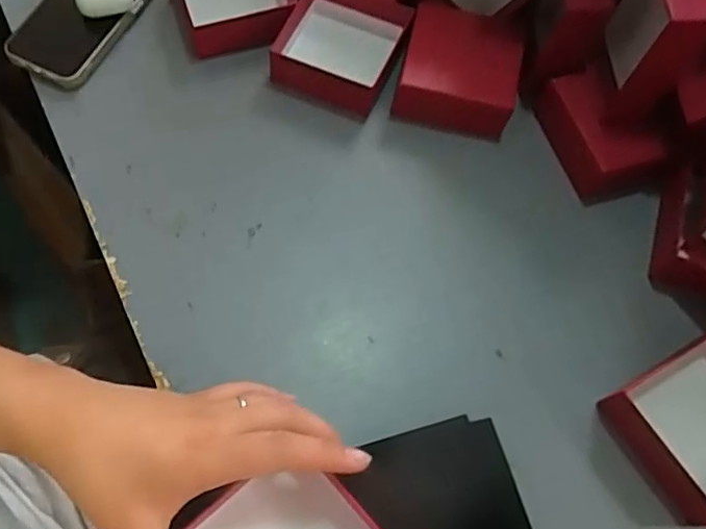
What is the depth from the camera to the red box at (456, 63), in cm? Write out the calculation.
Edge pixels: (475, 14), (447, 131)
True span across the view ~ 9.4 cm
Span in the image = sqrt((475 - 447)**2 + (131 - 14)**2) = 120 px
Focal length ~ 600 px
Distance = focal length * true span / span in the image = 600 * 9.4 / 120 = 47.0 cm
